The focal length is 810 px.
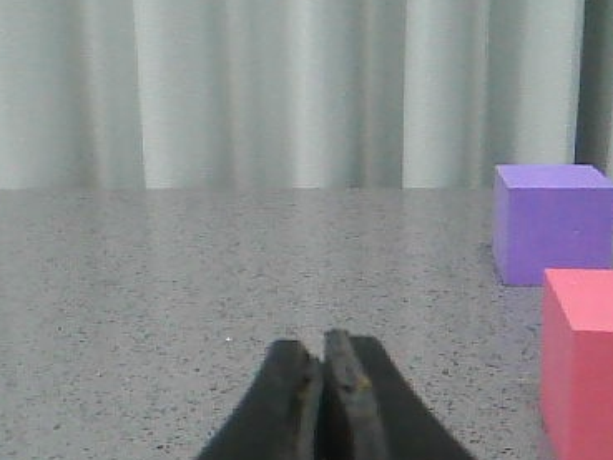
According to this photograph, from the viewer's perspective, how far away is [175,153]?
72.5 centimetres

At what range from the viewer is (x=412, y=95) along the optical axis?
0.698 m

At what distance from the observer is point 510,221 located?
47.0 cm

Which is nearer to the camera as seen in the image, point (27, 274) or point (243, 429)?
point (243, 429)

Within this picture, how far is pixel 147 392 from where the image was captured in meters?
0.370

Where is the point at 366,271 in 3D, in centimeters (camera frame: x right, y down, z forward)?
(3.8, 2.6, 51.3)

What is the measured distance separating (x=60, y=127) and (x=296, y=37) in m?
0.232

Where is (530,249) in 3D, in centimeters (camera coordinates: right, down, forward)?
(13.1, 1.2, 47.5)

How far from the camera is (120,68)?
0.723 m

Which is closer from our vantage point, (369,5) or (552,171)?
(552,171)

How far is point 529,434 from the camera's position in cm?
32.7

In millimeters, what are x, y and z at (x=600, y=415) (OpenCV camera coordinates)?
(102, 65, 285)

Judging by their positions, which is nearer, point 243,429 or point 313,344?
point 243,429

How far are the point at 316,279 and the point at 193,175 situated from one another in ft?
0.890

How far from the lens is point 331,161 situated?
0.722 meters

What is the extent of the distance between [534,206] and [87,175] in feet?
1.471

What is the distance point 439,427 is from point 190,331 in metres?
0.354

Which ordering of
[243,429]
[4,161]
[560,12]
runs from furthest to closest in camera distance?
[4,161] → [560,12] → [243,429]

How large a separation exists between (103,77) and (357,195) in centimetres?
25.3

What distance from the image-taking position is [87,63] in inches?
28.91

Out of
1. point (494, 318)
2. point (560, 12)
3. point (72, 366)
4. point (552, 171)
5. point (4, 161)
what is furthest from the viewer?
point (4, 161)

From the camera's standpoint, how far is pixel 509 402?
0.352 meters

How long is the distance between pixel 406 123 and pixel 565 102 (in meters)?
0.136
